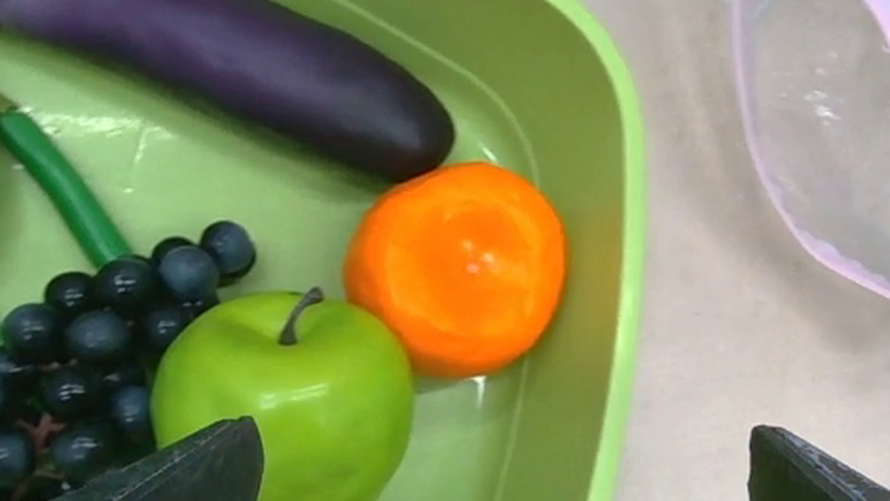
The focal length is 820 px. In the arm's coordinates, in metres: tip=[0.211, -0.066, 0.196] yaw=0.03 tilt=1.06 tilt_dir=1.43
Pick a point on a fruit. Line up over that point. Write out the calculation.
Fruit: at (456, 251)
Where the gripper would land: (407, 448)
Offset right in the picture ≈ 0.016 m
Offset up in the picture ≈ 0.068 m
Picture right, in the arm's axes = (cos(yaw), sin(yaw)) = (cos(0.03), sin(0.03)) = (1.000, 0.030)
Picture up, in the arm's axes = (-sin(yaw), cos(yaw)) = (-0.030, 1.000)
Move = offset right * picture right + offset up * picture up = 0.016 * (1.000, 0.030) + 0.068 * (-0.030, 1.000) = (0.014, 0.068) m
Goal = tip + move = (0.211, -0.066) + (0.014, 0.068) = (0.225, 0.002) m
Length of the move = sqrt(0.014^2 + 0.068^2) = 0.069 m
Lined up before moving (within 0.02 m)? 0.069 >= 0.02, so no
